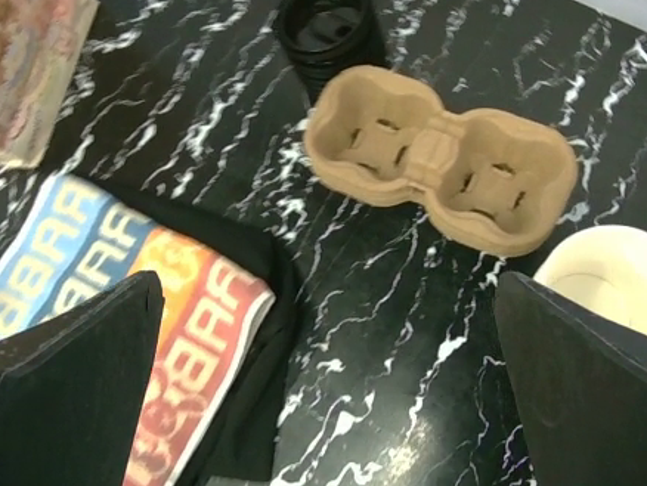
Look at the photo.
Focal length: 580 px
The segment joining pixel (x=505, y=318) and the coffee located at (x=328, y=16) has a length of 425 mm.
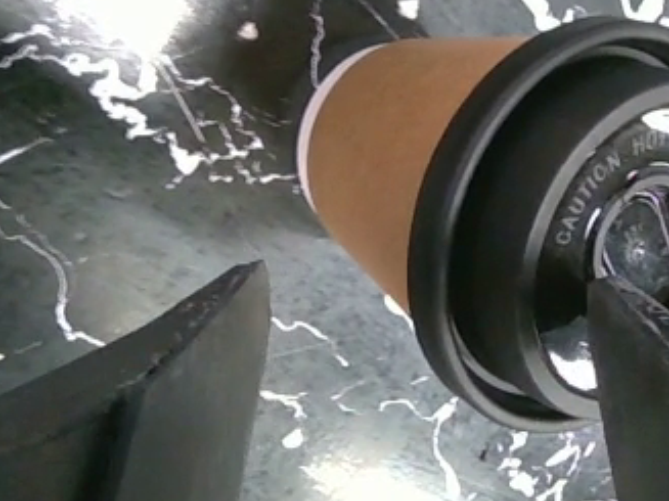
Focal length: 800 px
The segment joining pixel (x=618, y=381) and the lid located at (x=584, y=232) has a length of 29 mm.
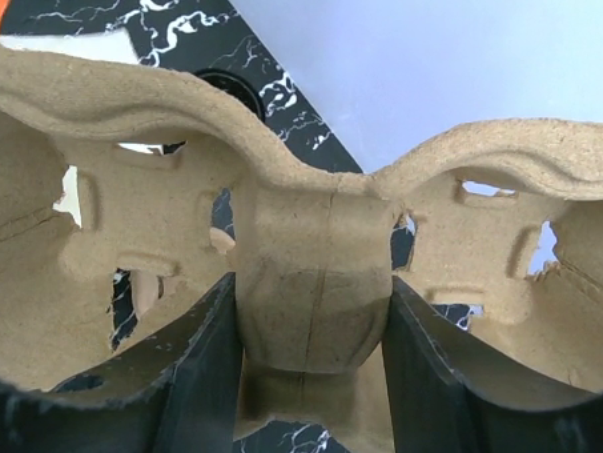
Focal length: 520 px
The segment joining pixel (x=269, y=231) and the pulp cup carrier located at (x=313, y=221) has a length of 10 mm.
